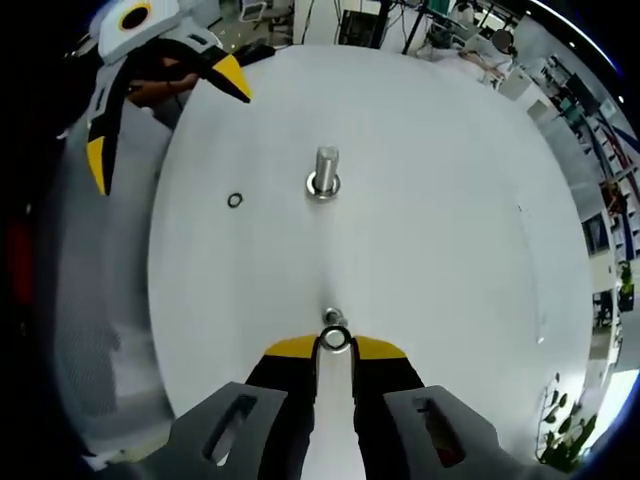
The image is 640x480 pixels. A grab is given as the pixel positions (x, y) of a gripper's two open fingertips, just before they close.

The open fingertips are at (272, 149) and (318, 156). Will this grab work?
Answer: No

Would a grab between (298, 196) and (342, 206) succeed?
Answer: No

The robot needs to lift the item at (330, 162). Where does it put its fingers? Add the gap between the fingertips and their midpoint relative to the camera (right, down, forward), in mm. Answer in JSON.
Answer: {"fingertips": [[303, 171], [345, 177]], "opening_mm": 41, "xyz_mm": [-3, -67, 196]}

